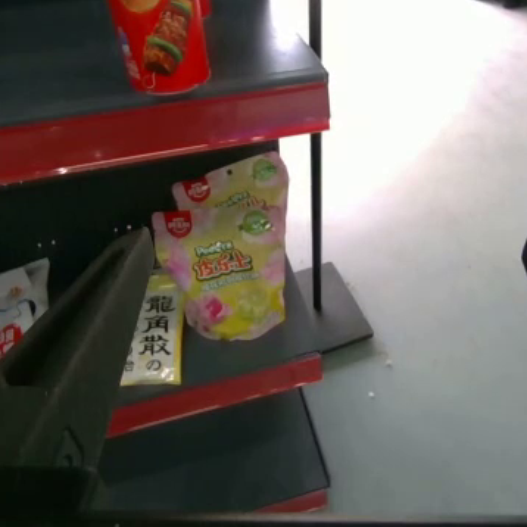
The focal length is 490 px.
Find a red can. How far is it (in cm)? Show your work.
Position in the image: (161, 40)
Edge pixels: (125, 46), (204, 44)
Size in pixels = √((204 − 125)² + (46 − 44)²) = 79 px
True size ≈ 5.9 cm
Depth = focal length × true size ÷ size in pixels = 490 × 5.9 ÷ 79 = 36.6 cm
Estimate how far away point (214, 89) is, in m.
0.382
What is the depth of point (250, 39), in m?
0.453
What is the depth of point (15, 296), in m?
0.721
